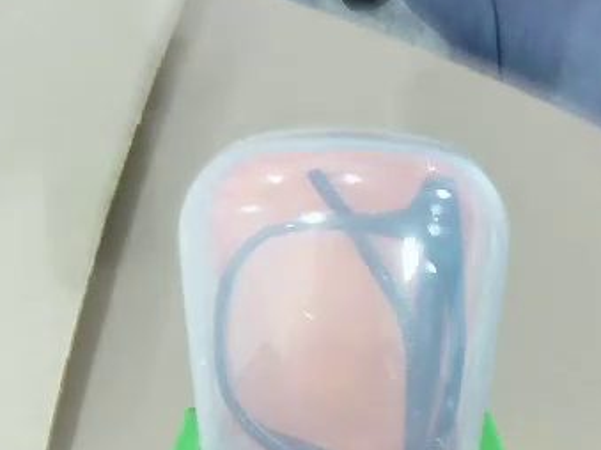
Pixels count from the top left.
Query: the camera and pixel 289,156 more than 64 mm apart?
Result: Yes
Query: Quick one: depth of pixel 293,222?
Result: Roughly 115 mm
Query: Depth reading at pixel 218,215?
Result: Roughly 120 mm
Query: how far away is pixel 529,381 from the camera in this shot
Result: Roughly 360 mm
